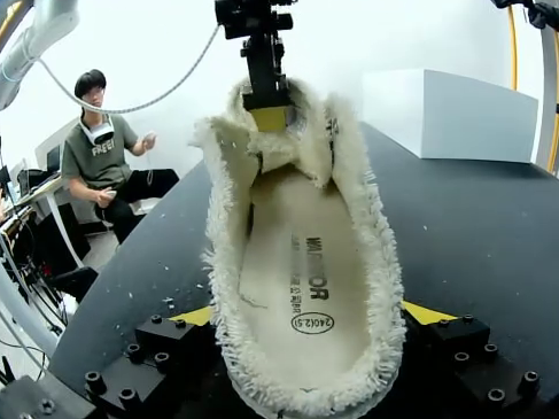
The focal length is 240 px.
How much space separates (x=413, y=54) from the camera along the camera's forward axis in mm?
1125

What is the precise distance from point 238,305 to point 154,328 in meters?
0.03

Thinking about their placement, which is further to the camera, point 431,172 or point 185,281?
point 431,172

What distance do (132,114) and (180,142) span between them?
18.88 inches

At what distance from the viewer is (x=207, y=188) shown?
1.020 feet

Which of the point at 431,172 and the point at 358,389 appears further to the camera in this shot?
the point at 431,172

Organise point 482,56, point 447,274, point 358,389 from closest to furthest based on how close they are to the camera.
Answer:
point 358,389 < point 447,274 < point 482,56

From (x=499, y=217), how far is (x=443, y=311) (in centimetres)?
14.6

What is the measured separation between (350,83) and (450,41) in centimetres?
80.3

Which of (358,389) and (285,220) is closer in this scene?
(358,389)

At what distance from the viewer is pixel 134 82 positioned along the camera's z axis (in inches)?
53.03

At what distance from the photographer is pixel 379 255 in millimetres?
82

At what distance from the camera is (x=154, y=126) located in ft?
4.99

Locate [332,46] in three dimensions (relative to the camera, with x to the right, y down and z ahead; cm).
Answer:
(27.5, -98.3, 119.2)

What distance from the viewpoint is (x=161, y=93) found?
139.9 centimetres

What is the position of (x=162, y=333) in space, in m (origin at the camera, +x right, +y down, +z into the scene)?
(-0.042, 0.041, 0.069)

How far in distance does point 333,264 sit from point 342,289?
0.02 meters

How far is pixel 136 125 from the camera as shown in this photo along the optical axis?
151.1 centimetres

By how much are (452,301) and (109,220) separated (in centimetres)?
128.8

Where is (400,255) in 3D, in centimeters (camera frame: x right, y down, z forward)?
(8.3, 3.2, 15.2)

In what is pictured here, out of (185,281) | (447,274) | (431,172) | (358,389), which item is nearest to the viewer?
(358,389)

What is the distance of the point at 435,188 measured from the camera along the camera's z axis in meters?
0.23

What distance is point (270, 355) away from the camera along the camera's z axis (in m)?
0.08
